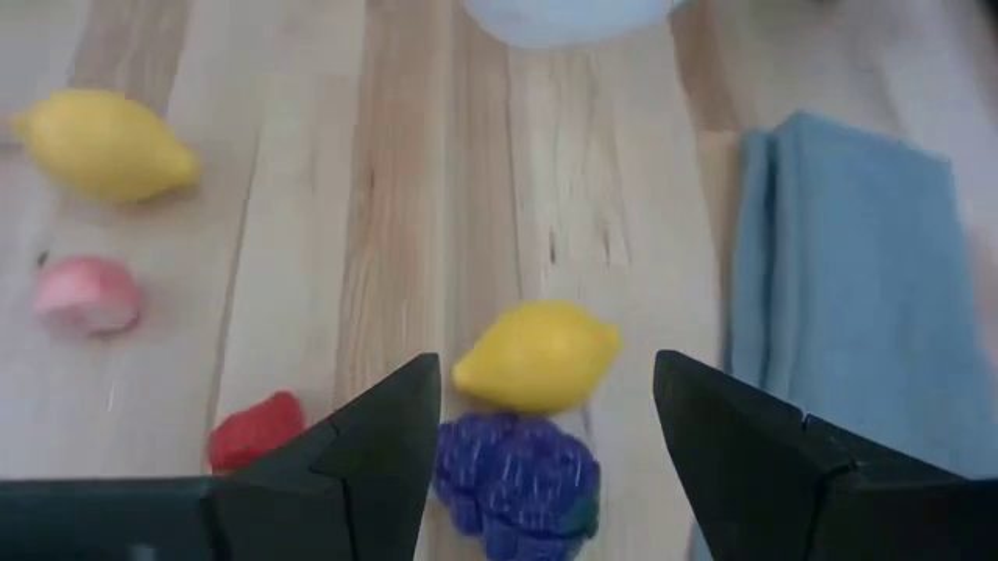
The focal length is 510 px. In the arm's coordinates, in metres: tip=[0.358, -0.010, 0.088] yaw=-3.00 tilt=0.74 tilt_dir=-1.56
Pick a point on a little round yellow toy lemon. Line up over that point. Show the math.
Little round yellow toy lemon: pixel (535, 365)
Where the gripper would land: (505, 412)
Gap right in the picture ≈ 0.009 m
Gap up in the picture ≈ 0.016 m
Picture right, in the arm's axes = (cos(yaw), sin(yaw)) = (cos(-3.00), sin(-3.00)) = (-0.990, -0.141)
Picture up, in the arm's axes = (-sin(yaw), cos(yaw)) = (0.141, -0.990)
Move = gap right * picture right + gap up * picture up = 0.009 * (-0.990, -0.141) + 0.016 * (0.141, -0.990) = (-0.007, -0.017) m
Goal = tip + move = (0.358, -0.010) + (-0.007, -0.017) = (0.351, -0.027) m
Distance to move = sqrt((-0.007)^2 + (-0.017)^2) = 0.018 m
Lined up to begin with (within 0.02 m)? 0.018 < 0.02, so yes
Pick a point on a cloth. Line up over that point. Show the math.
Cloth: pixel (853, 337)
Where the gripper would land: (505, 412)
Gap right in the picture ≈ 0.150 m
Gap up in the picture ≈ 0.035 m
Picture right, in the arm's axes = (cos(yaw), sin(yaw)) = (cos(-3.00), sin(-3.00)) = (-0.990, -0.141)
Picture up, in the arm's axes = (-sin(yaw), cos(yaw)) = (0.141, -0.990)
Move = gap right * picture right + gap up * picture up = 0.150 * (-0.990, -0.141) + 0.035 * (0.141, -0.990) = (-0.144, -0.056) m
Goal = tip + move = (0.358, -0.010) + (-0.144, -0.056) = (0.214, -0.066) m
Distance to move = sqrt((-0.144)^2 + (-0.056)^2) = 0.155 m
Lined up to begin with (within 0.02 m)? 0.155 >= 0.02, so no
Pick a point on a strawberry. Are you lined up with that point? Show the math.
Strawberry: pixel (258, 429)
Where the gripper would land: (505, 412)
Gap right in the picture ≈ -0.084 m
Gap up in the picture ≈ -0.007 m
Picture right, in the arm's axes = (cos(yaw), sin(yaw)) = (cos(-3.00), sin(-3.00)) = (-0.990, -0.141)
Picture up, in the arm's axes = (-sin(yaw), cos(yaw)) = (0.141, -0.990)
Move = gap right * picture right + gap up * picture up = -0.084 * (-0.990, -0.141) + (-0.007) * (0.141, -0.990) = (0.082, 0.019) m
Goal = tip + move = (0.358, -0.010) + (0.082, 0.019) = (0.440, 0.009) m
Distance to move = sqrt(0.082^2 + 0.019^2) = 0.084 m
Lined up (within 0.02 m)? 0.084 >= 0.02, so no
